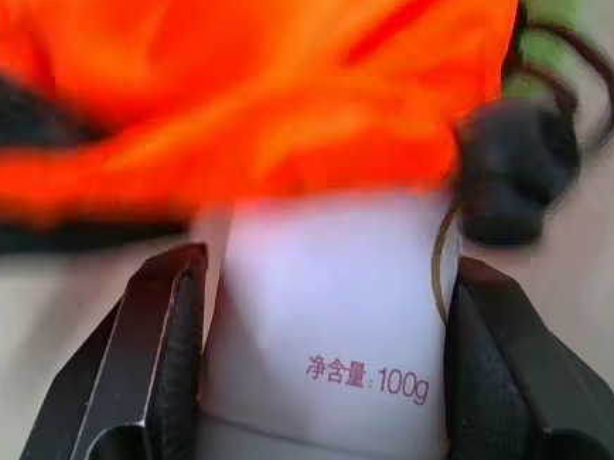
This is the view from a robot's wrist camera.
What depth would a depth sensor at the camera report for pixel <200, 350>?
[a] 16.3 cm
[b] 4.4 cm
[c] 8.5 cm
[d] 2.3 cm

c

The white tube seen at <326, 364> and pixel <474, 88>: distance?
[a] 10.3 cm
[b] 4.8 cm

b

Please report the distance between the lens and pixel <70, 363>.
[a] 14.0 cm
[b] 9.5 cm
[c] 20.5 cm
[d] 6.5 cm

d

